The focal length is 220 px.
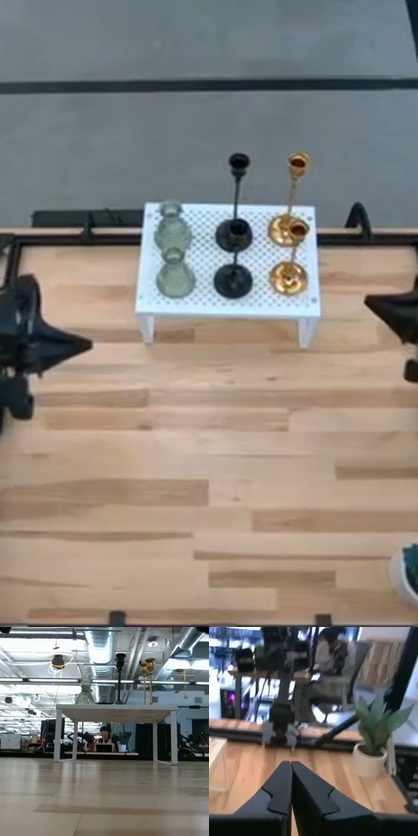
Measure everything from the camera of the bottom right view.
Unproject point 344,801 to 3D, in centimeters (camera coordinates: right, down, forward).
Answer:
(0.9, 2.1, 6.8)

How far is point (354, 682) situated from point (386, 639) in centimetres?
330.5

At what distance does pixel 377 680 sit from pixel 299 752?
206.47 inches

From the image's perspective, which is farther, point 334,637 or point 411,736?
point 411,736

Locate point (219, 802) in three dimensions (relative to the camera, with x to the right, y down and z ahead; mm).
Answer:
(-239, 182, 510)

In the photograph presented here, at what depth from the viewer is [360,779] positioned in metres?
0.707

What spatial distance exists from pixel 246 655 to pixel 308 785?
0.512 meters

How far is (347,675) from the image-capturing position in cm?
229.5

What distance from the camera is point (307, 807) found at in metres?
0.072

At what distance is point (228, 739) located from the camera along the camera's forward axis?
78.3 centimetres

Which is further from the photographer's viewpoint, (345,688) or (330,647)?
(345,688)

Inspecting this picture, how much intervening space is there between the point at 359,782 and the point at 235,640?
14.661 feet

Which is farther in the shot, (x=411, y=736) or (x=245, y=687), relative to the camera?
(x=411, y=736)

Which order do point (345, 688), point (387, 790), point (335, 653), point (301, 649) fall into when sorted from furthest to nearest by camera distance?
point (345, 688) → point (335, 653) → point (387, 790) → point (301, 649)

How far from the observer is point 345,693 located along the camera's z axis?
2381 mm

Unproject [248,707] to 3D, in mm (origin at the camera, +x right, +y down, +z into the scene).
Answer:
(-851, -314, 2724)

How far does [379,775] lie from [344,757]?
0.131 m

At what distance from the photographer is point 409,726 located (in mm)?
3510

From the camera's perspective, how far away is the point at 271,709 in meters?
0.745

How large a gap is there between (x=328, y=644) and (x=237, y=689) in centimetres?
98.7

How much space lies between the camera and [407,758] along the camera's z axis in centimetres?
86.8

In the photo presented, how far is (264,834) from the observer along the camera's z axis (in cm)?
3.4

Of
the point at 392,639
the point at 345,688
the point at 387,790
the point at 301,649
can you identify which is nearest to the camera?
the point at 301,649
